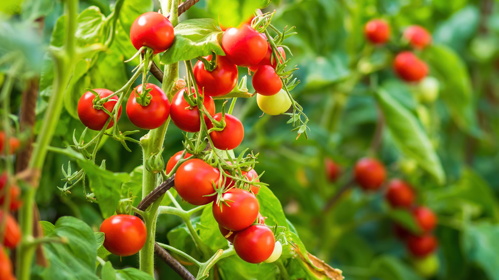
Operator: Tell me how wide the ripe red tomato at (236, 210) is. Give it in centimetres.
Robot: 3.2 centimetres
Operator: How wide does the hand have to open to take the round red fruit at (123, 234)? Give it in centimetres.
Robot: 3.3 centimetres
